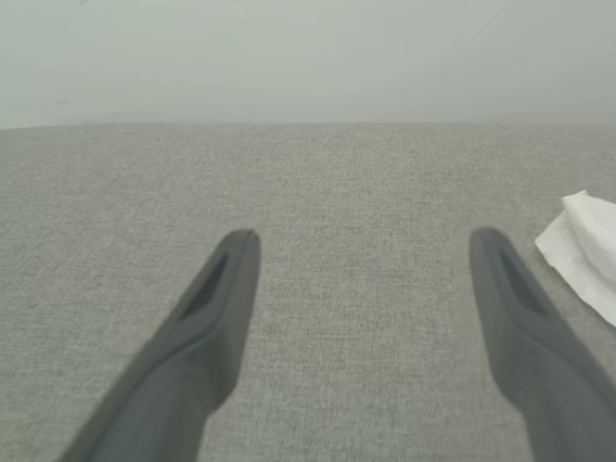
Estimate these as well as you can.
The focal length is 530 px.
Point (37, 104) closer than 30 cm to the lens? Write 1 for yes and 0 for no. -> 0
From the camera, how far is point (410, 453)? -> Around 17.1 cm
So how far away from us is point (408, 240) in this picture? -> Around 25.6 cm
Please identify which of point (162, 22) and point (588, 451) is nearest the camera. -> Point (588, 451)
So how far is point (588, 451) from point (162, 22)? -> Around 58.3 cm
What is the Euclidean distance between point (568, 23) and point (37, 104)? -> Around 59.2 cm
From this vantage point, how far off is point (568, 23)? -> Around 48.8 cm
